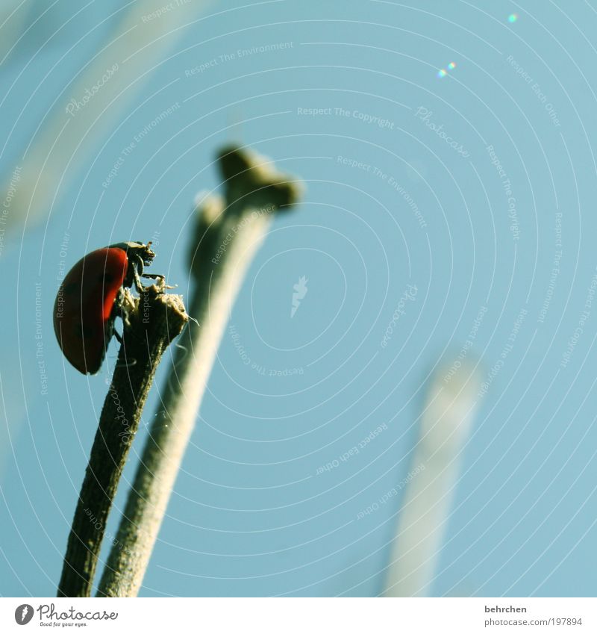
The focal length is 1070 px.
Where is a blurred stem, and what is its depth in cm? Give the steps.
Location: (198, 349)
Edges: (116, 596), (258, 159)
Size in pixels = √((258 − 116)² + (596 − 159)²) = 459 px
True size ≈ 2.3 cm
Distance from the camera = focal length × true size / size in pixels = 1070 × 2.3 / 459 = 5.4 cm
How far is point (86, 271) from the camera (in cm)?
5.4
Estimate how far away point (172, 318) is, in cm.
4.6
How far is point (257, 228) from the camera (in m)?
0.059
